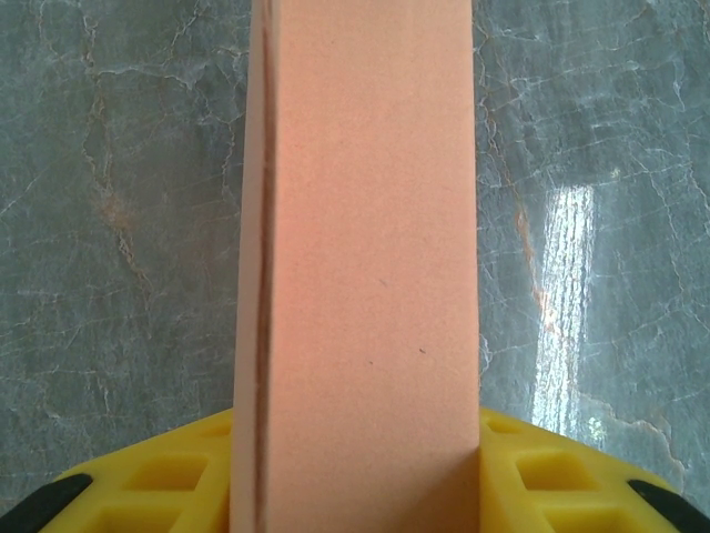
Let me know the depth of the spot at (161, 353). (in cm) Answer: The camera's distance to the spot at (161, 353) comes out to 16.8 cm.
How far is the spot at (20, 53) from where the picture was taken? (in cm) Answer: The z-distance from the camera to the spot at (20, 53) is 18.3 cm.
Find the depth of the spot at (222, 93). (in cm) Answer: From the lens, the spot at (222, 93) is about 18.5 cm away.
Estimate how far from the lens the spot at (102, 248) is. (in cm) Answer: The camera's distance to the spot at (102, 248) comes out to 17.3 cm.
Tell me the distance from the camera to the spot at (454, 72). (in cm) Answer: The spot at (454, 72) is at a depth of 7.3 cm.
Straight-line distance, the spot at (617, 315) to the spot at (102, 248)? (in cm) Answer: The direct distance between the spot at (617, 315) and the spot at (102, 248) works out to 21.2 cm.
What's the camera's distance to the spot at (617, 315)? (in cm) Answer: The spot at (617, 315) has a depth from the camera of 18.0 cm.
